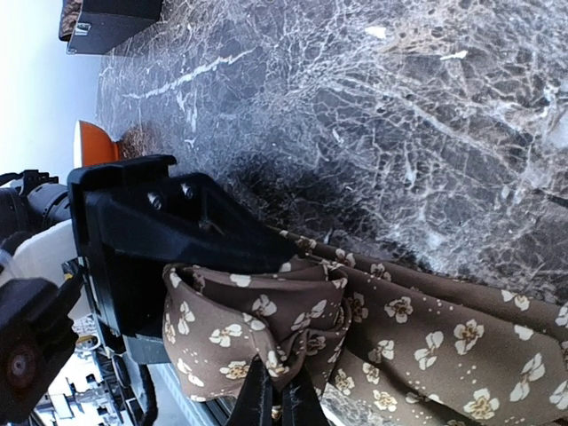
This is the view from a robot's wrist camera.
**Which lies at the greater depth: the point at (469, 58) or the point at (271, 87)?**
The point at (271, 87).

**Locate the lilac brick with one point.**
No lilac brick in view, so I can't say.

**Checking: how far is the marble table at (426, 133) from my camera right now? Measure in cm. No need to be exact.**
8 centimeters.

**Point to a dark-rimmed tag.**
I can't spot any dark-rimmed tag.

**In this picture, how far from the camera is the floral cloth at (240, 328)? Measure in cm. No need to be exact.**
8 centimeters.

